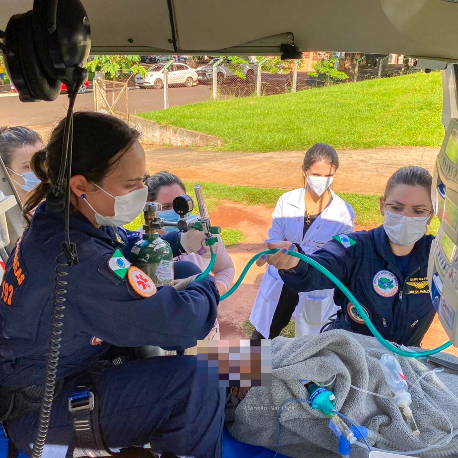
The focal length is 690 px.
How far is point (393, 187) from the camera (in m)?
2.475
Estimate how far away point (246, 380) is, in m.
1.835
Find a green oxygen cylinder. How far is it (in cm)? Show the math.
Position in the image: (153, 250)
Opposite edges: (146, 203), (159, 285)
Apparent size = sqrt((159 - 146)^2 + (285 - 203)^2) = 83 px
Physical size ≈ 24.1 cm
Distance from the camera = focal length * physical size / apparent size = 690 * 24.1 / 83 = 200.3 cm
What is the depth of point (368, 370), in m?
1.992
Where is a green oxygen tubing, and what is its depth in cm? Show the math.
Position in the image: (340, 287)
Opposite edges: (212, 254), (441, 350)
Apparent size = sqrt((441 - 212)^2 + (350 - 254)^2) = 248 px
Physical size ≈ 74.8 cm
Distance from the camera = focal length * physical size / apparent size = 690 * 74.8 / 248 = 208.1 cm
